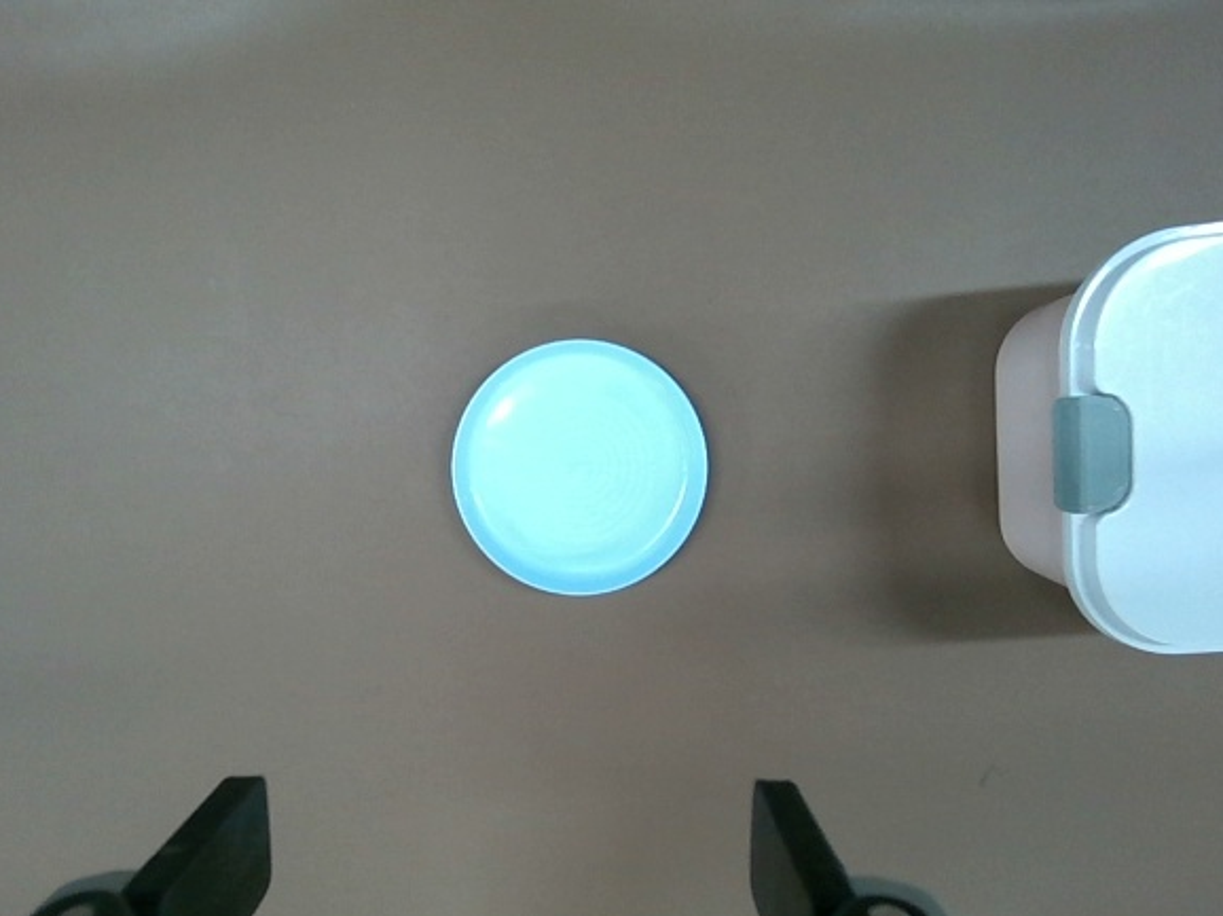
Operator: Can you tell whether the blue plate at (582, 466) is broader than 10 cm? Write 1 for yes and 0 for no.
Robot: 1
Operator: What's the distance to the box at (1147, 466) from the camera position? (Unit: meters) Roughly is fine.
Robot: Somewhere near 0.45 m.
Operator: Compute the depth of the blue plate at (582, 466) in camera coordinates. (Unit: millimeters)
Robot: The camera is 606 mm from the blue plate at (582, 466).
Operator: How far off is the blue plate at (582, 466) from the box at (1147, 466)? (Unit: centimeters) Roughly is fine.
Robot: About 35 cm, straight-line.
